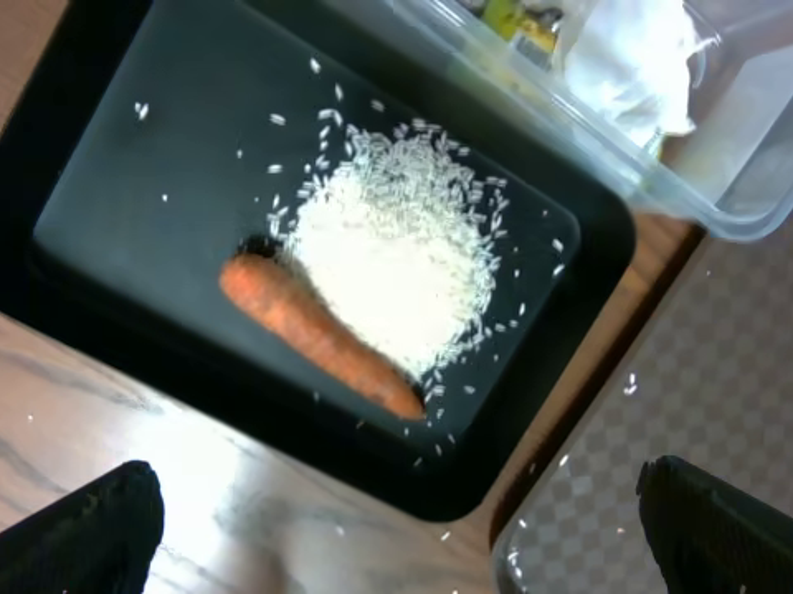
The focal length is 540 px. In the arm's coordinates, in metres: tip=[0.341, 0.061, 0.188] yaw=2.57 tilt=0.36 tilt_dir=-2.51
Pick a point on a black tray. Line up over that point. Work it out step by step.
Black tray: pixel (98, 233)
Spot straight below the gripper: (345, 319)
Offset right in the image ≈ -0.123 m
Offset up in the image ≈ 0.043 m
Image right, in the arm's axes = (cos(yaw), sin(yaw)) = (cos(2.57), sin(2.57)) = (-0.841, 0.541)
Image up, in the arm's axes = (-sin(yaw), cos(yaw)) = (-0.541, -0.841)
Move = offset right × image right + offset up × image up = -0.123 × (-0.841, 0.541) + 0.043 × (-0.541, -0.841) = (0.080, -0.103) m
Goal = tip + move = (0.341, 0.061) + (0.080, -0.103) = (0.421, -0.042) m
Length of the move = √(0.080² + (-0.103)²) = 0.130 m
Lined up to begin with (within 0.02 m)? 0.130 ≥ 0.02, so no
